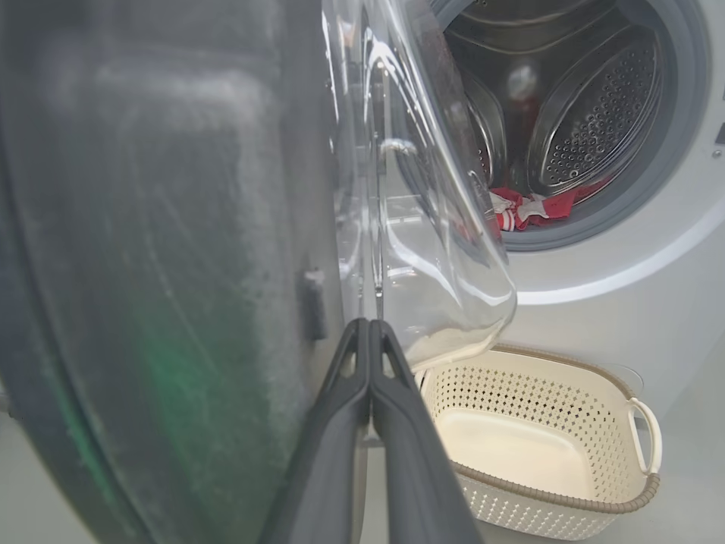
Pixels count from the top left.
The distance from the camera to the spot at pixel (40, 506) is 50 cm.
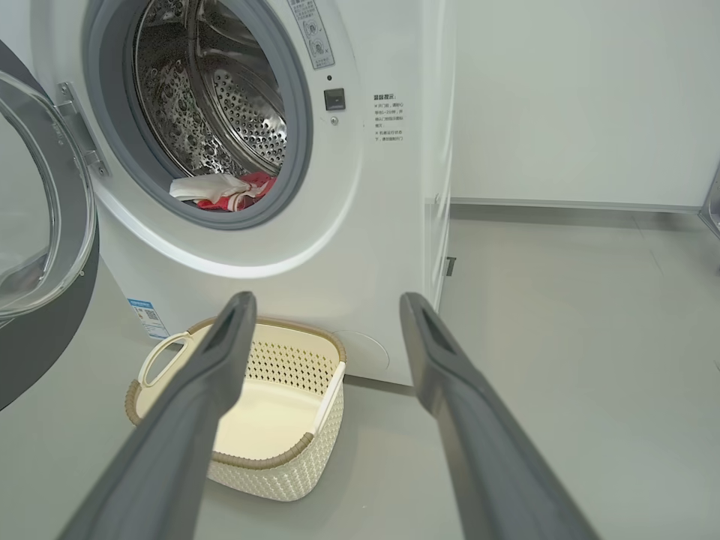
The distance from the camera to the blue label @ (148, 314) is 68 cm.
